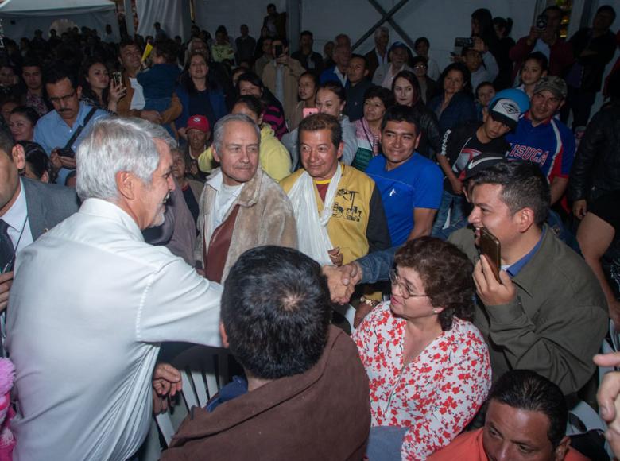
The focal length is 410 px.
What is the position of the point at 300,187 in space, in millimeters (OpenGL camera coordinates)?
(-66, 312, -2979)

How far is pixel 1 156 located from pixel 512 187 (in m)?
2.47

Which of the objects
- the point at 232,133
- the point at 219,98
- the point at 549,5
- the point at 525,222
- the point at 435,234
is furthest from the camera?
the point at 549,5

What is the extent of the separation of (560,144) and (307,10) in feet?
32.1

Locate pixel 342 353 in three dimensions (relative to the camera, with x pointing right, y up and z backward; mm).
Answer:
(102, -389, -1309)

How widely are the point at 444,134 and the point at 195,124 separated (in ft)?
8.34

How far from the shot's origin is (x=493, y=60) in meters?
7.24

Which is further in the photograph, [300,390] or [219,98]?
[219,98]

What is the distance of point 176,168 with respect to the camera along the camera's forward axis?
317 centimetres

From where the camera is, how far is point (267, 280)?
1.20 meters

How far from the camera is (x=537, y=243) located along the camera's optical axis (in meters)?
2.05

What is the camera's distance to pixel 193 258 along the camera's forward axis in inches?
116

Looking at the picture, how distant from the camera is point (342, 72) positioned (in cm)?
740

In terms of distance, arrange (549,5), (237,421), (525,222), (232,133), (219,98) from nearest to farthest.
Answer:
(237,421), (525,222), (232,133), (219,98), (549,5)

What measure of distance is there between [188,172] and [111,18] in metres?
16.4

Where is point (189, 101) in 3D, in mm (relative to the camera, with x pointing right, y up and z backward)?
(-1597, 1713, -5484)

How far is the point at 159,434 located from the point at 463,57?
7133 millimetres

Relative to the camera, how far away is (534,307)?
6.52 feet

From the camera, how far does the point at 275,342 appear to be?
1.16 metres

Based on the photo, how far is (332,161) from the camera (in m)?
2.94

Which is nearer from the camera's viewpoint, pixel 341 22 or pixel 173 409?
pixel 173 409

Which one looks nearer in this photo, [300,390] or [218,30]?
[300,390]

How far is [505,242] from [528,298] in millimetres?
292
